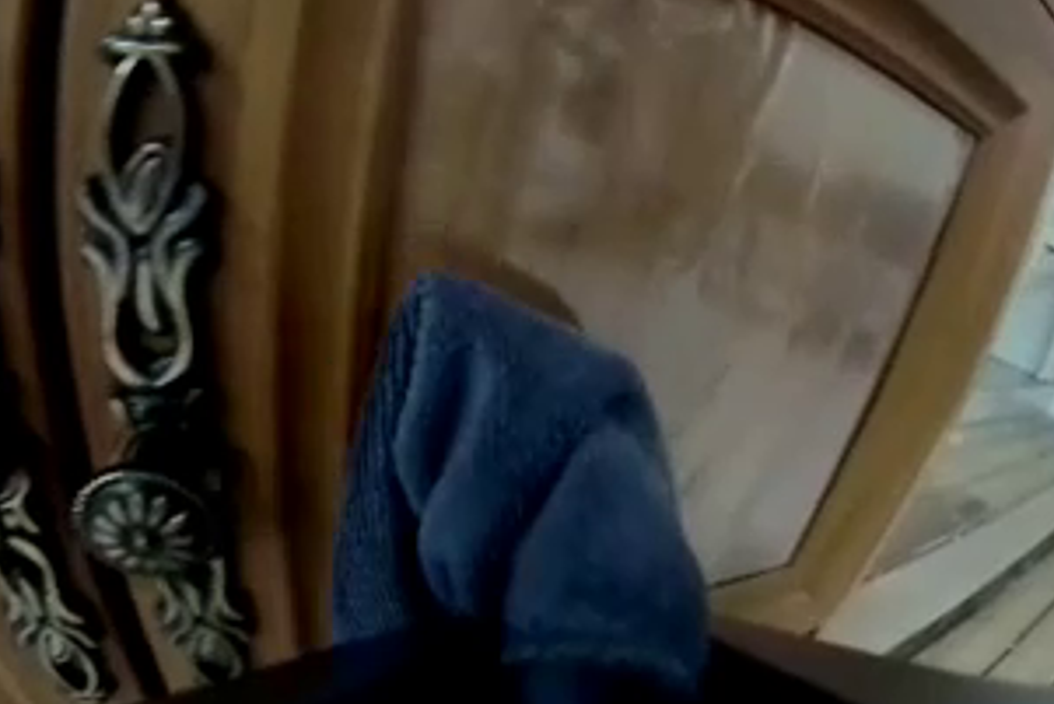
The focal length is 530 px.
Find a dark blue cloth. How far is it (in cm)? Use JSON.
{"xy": [505, 467], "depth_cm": 8.0}
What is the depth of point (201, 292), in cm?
7.1
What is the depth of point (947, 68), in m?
0.114
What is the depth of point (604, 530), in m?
0.075
